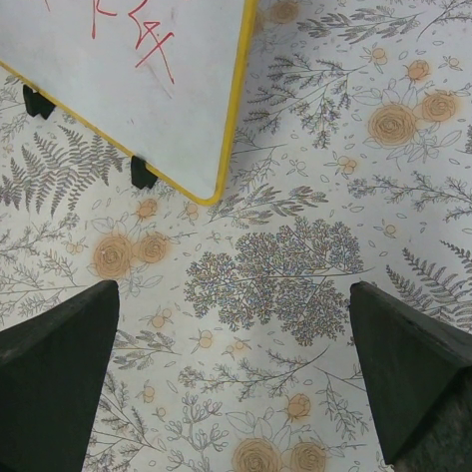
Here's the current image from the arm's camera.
Suppose the photo fades out column by column, beginning on the right. Is the board seen at (133, 57) gone before the middle of the picture?
a: yes b: no
b: no
If the board seen at (133, 57) were shoved to the left across the picture, would it head toward the middle or the edge?
a: the middle b: the edge
b: the edge
